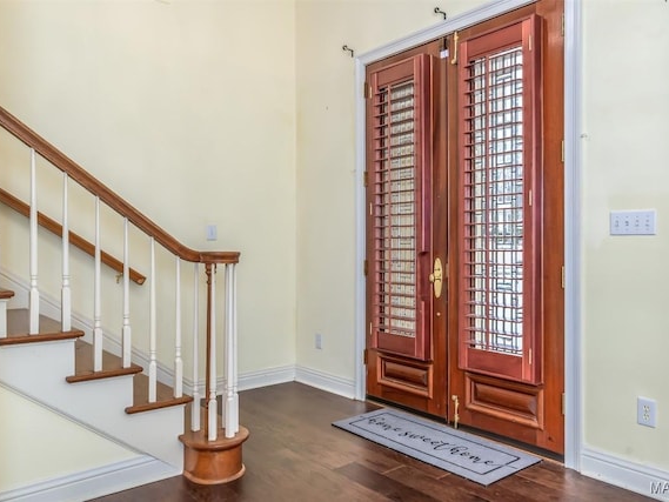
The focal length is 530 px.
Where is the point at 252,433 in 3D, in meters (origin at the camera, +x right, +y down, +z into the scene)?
(-0.48, 1.06, 3.11)

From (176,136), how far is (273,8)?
4.43 feet

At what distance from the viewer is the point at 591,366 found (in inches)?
98.1

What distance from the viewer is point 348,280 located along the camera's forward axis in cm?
387

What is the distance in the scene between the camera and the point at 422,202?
10.6 ft

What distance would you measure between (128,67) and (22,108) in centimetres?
70

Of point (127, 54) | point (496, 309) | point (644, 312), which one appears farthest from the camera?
point (127, 54)

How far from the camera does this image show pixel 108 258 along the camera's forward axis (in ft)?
10.6

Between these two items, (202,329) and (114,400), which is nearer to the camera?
(114,400)

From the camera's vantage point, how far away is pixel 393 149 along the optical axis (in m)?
3.47

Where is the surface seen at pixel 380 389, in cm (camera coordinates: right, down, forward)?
(31, 94, 361)

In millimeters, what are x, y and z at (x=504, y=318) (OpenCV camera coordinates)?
(901, 354, 2800)

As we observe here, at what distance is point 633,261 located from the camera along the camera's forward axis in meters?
2.34

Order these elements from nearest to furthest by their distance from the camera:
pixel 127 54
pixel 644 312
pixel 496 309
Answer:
1. pixel 644 312
2. pixel 496 309
3. pixel 127 54

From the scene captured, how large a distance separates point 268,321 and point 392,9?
241cm

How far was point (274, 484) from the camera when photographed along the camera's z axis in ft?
8.03

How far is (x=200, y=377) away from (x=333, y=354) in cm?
96

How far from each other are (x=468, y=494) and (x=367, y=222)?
191cm

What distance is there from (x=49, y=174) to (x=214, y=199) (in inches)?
41.9

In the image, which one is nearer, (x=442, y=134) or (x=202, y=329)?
(x=442, y=134)

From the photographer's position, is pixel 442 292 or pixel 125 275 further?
pixel 442 292

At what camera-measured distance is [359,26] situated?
148 inches

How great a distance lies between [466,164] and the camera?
2992 mm
